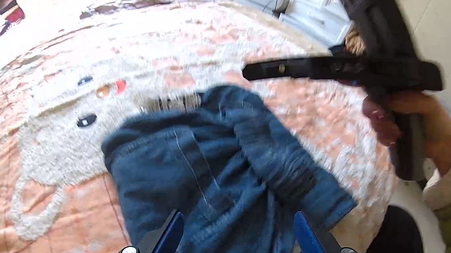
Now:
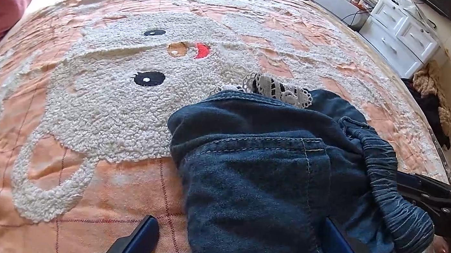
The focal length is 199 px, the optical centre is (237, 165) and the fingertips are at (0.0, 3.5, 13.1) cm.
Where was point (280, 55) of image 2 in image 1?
[184, 67]
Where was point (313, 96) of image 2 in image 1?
[205, 95]
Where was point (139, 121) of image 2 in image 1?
[86, 152]
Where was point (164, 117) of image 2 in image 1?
[100, 145]
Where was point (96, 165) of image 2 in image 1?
[64, 189]
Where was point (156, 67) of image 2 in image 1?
[89, 110]
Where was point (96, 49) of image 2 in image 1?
[45, 107]
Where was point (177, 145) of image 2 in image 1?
[106, 160]
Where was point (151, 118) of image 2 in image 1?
[92, 148]
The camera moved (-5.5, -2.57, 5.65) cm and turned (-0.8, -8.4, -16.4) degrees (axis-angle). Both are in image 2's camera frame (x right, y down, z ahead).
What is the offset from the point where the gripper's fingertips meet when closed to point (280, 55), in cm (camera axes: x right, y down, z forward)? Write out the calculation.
In image 1: (184, 67)
Lens distortion: too large to triangulate
Depth by eye ≈ 24.4 cm
Right of the camera ≈ 6.0 cm
Down from the camera ≈ -15.5 cm
Offset = (right, down, depth) - fingertips = (6.0, -15.5, 24.4) - (0.0, 3.5, 13.1) = (6.0, -19.0, 11.3) cm
If I closed now, would that point be between the fingertips? no
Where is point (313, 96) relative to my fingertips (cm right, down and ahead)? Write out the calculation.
In image 1: (205, 95)
Lens distortion: too large to triangulate
Depth by eye ≈ 16.9 cm
Right of the camera ≈ 7.2 cm
Down from the camera ≈ -6.5 cm
Offset = (right, down, depth) - fingertips = (7.2, -6.5, 16.9) - (0.0, 3.5, 13.1) = (7.2, -10.0, 3.8) cm
If I closed now, would that point be between the fingertips? no
